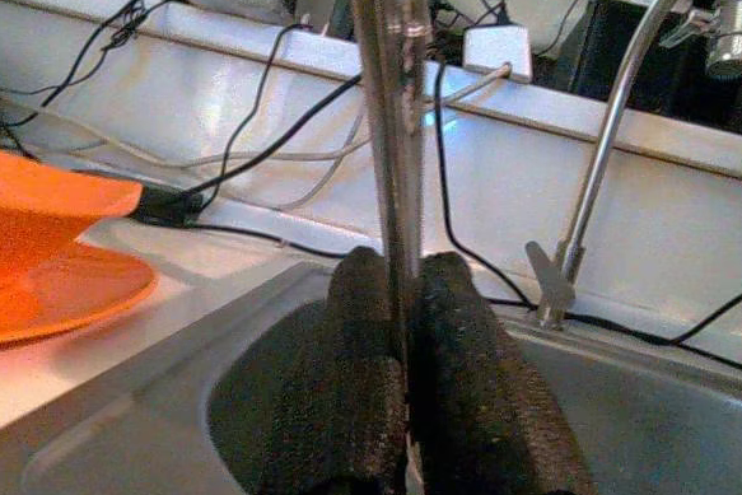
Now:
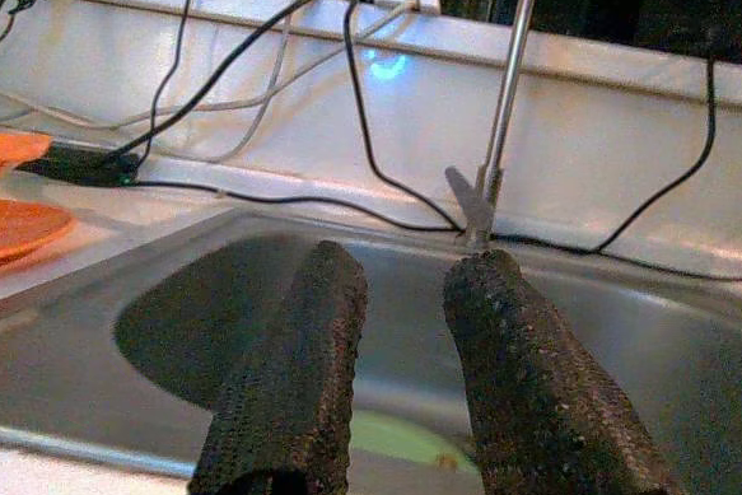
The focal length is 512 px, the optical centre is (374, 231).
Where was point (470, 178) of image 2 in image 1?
[549, 254]
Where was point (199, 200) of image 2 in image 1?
[263, 250]
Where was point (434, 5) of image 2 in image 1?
[525, 74]
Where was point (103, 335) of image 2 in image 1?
[203, 437]
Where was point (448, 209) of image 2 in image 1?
[519, 282]
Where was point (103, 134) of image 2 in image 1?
[172, 172]
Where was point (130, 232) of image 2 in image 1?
[207, 287]
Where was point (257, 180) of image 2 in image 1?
[322, 232]
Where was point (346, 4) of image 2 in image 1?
[436, 66]
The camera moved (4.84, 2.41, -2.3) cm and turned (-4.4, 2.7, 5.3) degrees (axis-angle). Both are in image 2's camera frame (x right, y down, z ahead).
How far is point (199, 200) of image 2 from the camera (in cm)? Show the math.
In image 1: (263, 250)
Lens distortion: small
Without the rotation = (263, 250) rotated by (4.4, -2.7, -5.3) degrees = (238, 222)
Disparity in x = 238 − 199 = 39 px
Pixels from centre = 238 − 374 = -136 px
Depth = (focal length × move right − pixels from centre × move ahead) ÷ disparity = (512 × 4.84 − (-136) × (-2.3)) ÷ 39 = (2478.08 − 312.8) ÷ 39 = 2165.28 ÷ 39 = 55.5 cm
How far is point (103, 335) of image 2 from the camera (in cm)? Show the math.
In image 1: (203, 437)
Lens distortion: small
Without the rotation = (203, 437) rotated by (4.4, -2.7, -5.3) degrees = (199, 411)
Disparity in x = 199 − 103 = 96 px
Pixels from centre = 199 − 374 = -175 px
Depth = (focal length × move right − pixels from centre × move ahead) ÷ disparity = (512 × 4.84 − (-175) × (-2.3)) ÷ 96 = (2478.08 − 402.5) ÷ 96 = 2075.58 ÷ 96 = 21.6 cm
